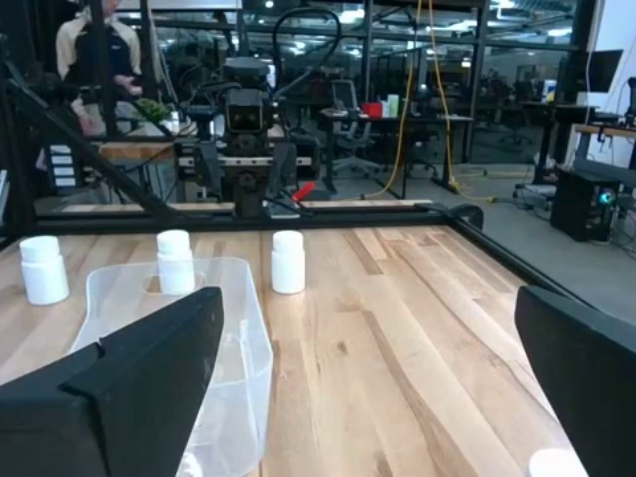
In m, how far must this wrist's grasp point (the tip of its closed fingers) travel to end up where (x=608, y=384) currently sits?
0.050

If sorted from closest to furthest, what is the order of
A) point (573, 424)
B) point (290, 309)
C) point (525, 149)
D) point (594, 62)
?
point (573, 424) → point (290, 309) → point (594, 62) → point (525, 149)

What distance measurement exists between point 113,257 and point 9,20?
1.371ft

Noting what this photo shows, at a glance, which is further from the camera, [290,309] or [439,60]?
[439,60]

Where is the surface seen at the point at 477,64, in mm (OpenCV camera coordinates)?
(1386, -1511, 3652)

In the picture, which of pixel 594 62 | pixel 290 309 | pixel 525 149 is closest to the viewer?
pixel 290 309

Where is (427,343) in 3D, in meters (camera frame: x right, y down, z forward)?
(0.109, 0.105, 0.423)

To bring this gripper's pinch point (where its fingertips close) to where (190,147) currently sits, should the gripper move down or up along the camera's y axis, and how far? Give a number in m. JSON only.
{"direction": "up", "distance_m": 0.132}

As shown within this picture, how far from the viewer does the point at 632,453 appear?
69 millimetres

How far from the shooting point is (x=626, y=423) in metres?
0.070

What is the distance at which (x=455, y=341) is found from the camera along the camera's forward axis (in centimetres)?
42.9

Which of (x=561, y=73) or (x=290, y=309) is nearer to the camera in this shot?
(x=290, y=309)

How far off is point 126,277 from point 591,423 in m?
0.383

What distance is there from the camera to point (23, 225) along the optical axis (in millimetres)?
685

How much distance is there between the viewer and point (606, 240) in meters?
2.872

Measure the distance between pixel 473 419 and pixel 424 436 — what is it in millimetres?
46

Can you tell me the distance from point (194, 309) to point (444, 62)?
4.019m

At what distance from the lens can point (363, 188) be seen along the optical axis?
3.691m

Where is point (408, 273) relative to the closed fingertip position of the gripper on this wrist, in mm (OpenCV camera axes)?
(108, 29, 475)

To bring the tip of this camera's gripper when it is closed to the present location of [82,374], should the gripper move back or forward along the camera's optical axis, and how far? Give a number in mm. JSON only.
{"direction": "back", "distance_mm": 44}

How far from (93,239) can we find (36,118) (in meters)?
0.193

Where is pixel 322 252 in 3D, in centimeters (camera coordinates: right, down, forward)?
(0.8, 2.1, 65.4)

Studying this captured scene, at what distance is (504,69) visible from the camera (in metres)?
3.843

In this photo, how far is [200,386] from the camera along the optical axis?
0.094 meters

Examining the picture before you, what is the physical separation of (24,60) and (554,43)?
425.2 centimetres

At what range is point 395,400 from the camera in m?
0.346
